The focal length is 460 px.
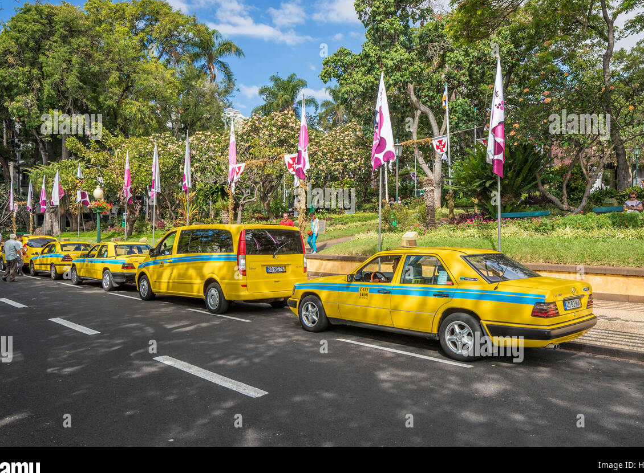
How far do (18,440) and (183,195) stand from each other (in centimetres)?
2931

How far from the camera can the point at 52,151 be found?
159 ft

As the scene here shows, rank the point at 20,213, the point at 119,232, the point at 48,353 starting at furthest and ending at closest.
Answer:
the point at 20,213
the point at 119,232
the point at 48,353

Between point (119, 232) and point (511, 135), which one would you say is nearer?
point (511, 135)

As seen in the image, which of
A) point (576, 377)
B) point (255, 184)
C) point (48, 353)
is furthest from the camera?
point (255, 184)

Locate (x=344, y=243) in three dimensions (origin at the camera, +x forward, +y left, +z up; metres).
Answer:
(18.44, -0.90, -0.29)

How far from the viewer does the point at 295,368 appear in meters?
6.01

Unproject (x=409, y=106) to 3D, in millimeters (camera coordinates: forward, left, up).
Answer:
(29415, -5704, 8462)

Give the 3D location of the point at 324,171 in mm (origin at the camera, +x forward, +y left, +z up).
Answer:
(32180, -164, 4621)

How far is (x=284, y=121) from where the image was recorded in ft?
93.9

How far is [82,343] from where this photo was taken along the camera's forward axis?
7397mm

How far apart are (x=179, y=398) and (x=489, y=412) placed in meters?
3.18

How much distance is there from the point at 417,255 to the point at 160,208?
3631cm

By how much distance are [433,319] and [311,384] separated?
219 centimetres

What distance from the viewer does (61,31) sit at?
37573mm

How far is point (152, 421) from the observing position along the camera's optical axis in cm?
433

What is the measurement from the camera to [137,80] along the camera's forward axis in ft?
127

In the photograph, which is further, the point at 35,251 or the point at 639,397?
the point at 35,251

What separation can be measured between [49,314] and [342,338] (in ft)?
22.5

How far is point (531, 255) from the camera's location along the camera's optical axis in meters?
12.1

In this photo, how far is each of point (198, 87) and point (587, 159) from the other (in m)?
34.4

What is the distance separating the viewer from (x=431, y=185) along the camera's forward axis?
18742mm

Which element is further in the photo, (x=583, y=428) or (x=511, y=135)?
(x=511, y=135)
